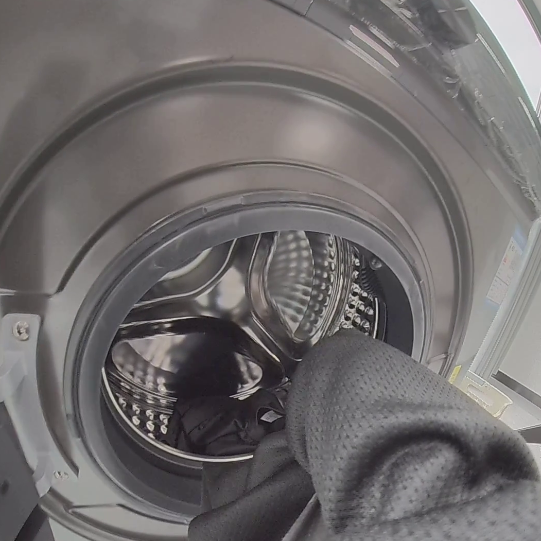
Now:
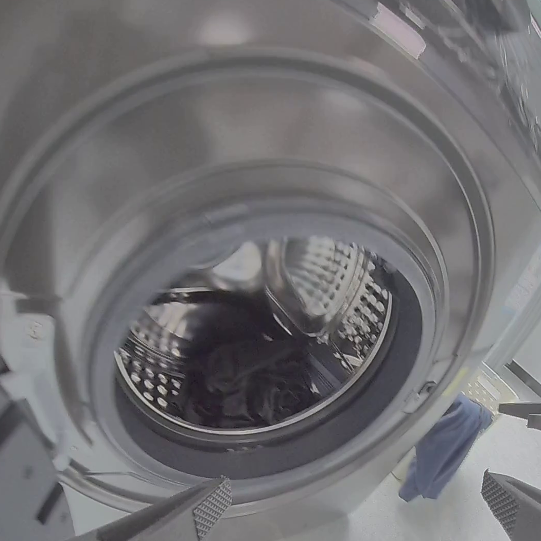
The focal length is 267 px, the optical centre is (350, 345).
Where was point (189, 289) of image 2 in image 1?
[173, 318]
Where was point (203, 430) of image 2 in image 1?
[195, 458]
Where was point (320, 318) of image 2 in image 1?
[306, 342]
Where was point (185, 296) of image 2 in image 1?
[168, 327]
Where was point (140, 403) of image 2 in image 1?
[129, 429]
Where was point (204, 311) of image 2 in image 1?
[189, 342]
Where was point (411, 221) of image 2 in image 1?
[391, 217]
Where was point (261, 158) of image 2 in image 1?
[252, 156]
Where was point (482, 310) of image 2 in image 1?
[466, 306]
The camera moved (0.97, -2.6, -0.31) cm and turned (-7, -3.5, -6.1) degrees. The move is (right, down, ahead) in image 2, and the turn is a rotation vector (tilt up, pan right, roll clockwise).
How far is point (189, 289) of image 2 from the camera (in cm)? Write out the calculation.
In image 1: (173, 318)
Lens distortion: too large to triangulate
Estimated depth ≈ 39.6 cm
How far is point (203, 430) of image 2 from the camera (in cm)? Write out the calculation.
In image 1: (195, 458)
Lens distortion: too large to triangulate
Estimated depth ≈ 30.0 cm
